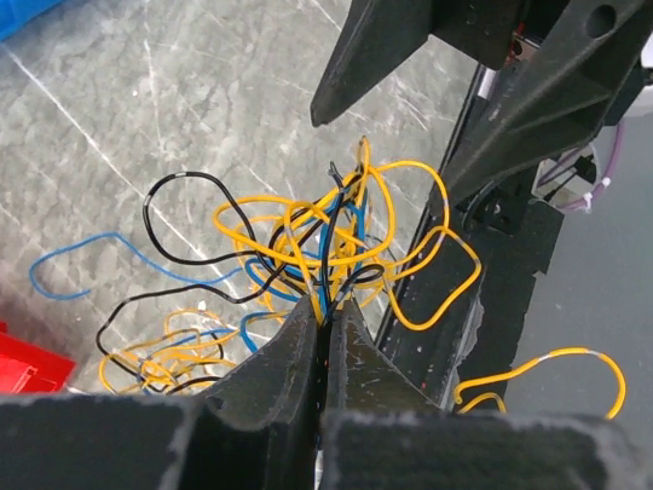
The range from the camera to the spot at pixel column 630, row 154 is 20.9 in.
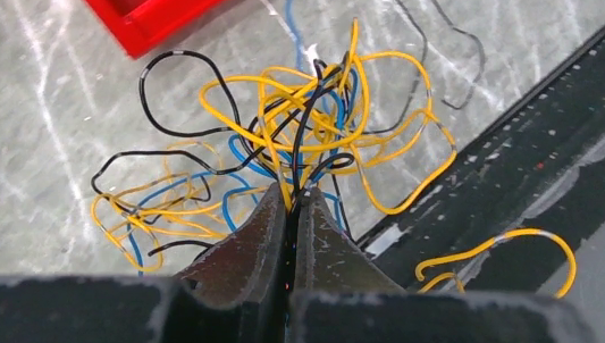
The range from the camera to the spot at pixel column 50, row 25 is 13.0 in.
